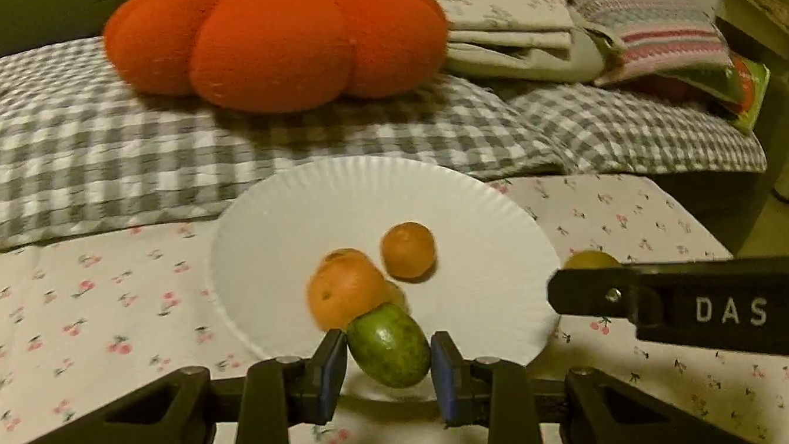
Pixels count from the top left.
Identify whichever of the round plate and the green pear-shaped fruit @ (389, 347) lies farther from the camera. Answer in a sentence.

The round plate is deeper.

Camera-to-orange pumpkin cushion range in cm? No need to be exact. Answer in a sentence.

It's roughly 29 centimeters from the lens.

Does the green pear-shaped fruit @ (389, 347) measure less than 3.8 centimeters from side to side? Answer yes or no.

yes

